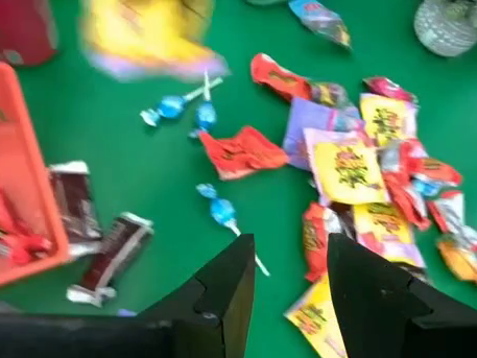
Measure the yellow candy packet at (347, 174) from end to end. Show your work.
Real span ~ 7.3 cm
Edges: (336, 132), (355, 204)
Span in pixels = sqrt((355 - 336)**2 + (204 - 132)**2) = 74 px
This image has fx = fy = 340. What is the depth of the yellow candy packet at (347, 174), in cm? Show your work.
Depth = focal length * real span / span in pixels = 340 * 7.3 / 74 = 33.5 cm
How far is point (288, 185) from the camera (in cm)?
33.2
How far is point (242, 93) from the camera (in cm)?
36.0
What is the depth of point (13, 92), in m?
0.23
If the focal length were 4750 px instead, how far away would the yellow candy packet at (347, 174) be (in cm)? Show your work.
Depth = focal length * real span / span in pixels = 4750 * 7.3 / 74 = 468.6 cm
